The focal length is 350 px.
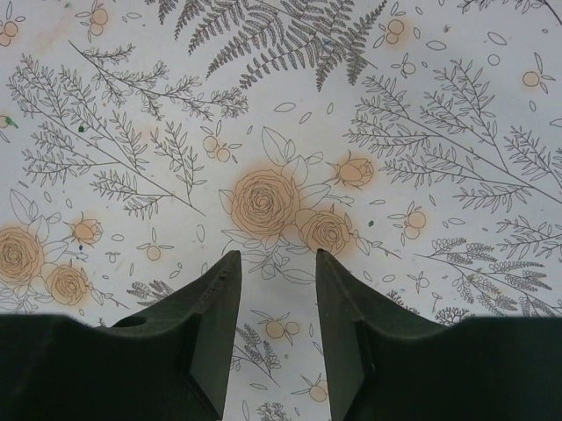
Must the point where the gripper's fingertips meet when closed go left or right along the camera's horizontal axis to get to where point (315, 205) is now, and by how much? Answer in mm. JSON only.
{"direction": "right", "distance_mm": 22}

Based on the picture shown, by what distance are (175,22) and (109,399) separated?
21.7cm

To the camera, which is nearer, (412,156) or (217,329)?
(217,329)

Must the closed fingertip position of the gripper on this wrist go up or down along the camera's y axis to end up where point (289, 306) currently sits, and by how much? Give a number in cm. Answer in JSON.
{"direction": "down", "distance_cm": 3.7}

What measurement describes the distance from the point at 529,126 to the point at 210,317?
199 millimetres

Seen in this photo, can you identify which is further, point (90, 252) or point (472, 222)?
point (90, 252)

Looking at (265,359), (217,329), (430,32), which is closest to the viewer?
(217,329)

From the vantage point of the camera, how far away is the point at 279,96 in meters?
0.20

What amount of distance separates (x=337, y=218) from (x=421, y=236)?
0.05 metres

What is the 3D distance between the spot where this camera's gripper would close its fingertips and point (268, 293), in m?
0.07

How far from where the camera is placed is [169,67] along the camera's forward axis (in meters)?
0.21

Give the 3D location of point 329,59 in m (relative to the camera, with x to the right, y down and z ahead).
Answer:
(0.028, -0.089, 0.197)

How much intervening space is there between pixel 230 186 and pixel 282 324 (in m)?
0.09

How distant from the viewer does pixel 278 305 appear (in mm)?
209

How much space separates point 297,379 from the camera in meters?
0.21

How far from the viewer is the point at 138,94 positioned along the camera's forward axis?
211 millimetres

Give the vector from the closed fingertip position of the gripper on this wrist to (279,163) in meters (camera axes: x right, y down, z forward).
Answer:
(0.000, -0.049, 0.055)

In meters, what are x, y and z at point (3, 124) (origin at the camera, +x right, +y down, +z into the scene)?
(-0.180, -0.058, 0.222)

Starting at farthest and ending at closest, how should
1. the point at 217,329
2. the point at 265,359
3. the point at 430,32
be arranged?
the point at 265,359, the point at 430,32, the point at 217,329

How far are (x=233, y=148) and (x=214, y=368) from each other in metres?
0.14

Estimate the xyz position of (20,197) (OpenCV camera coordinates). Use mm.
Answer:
(-171, -11, 224)

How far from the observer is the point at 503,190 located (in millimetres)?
191

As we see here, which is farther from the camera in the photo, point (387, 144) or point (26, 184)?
point (26, 184)

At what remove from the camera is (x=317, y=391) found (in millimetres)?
210

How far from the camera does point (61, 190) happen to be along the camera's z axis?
0.22 meters

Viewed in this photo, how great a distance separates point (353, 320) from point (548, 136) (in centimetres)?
18.3

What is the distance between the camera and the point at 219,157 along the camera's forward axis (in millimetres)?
208
